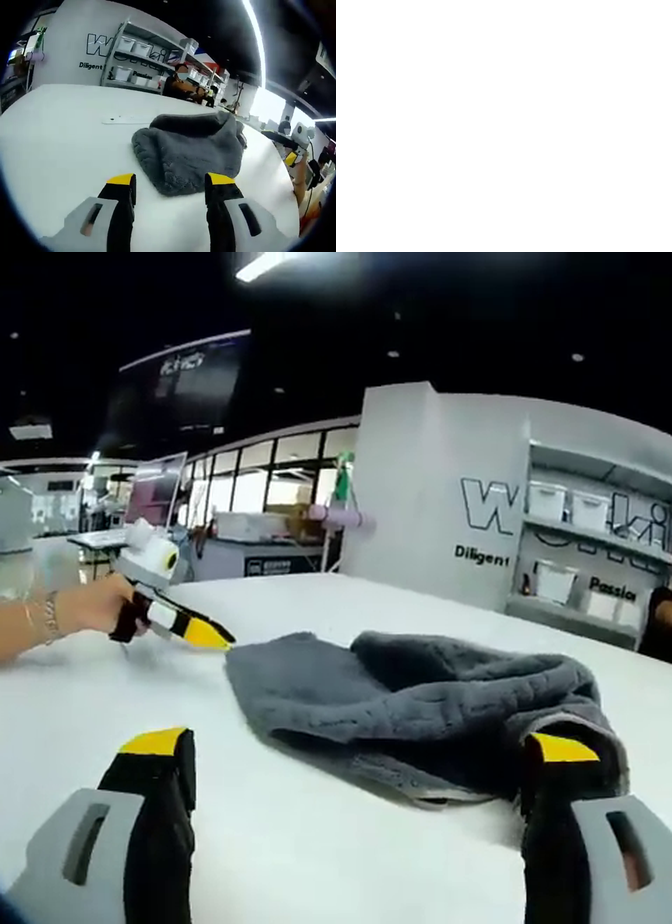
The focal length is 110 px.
Report the depth value at point (x=88, y=51). (Unit: cm) Round it. Spell it out. one hundred thirty-eight centimetres
Report the depth value at the grey towel seen at (x=191, y=149). (Unit: cm) Round it. Spell it out. twenty-one centimetres
Report the depth value at point (x=218, y=161). (Unit: cm) Round it. Spell it out. nineteen centimetres
Report the depth value at point (x=90, y=88). (Unit: cm) Round it. Spell it out. fifty-two centimetres
Report the depth value at point (x=121, y=104). (Unit: cm) Round it. Spell it out. forty-one centimetres
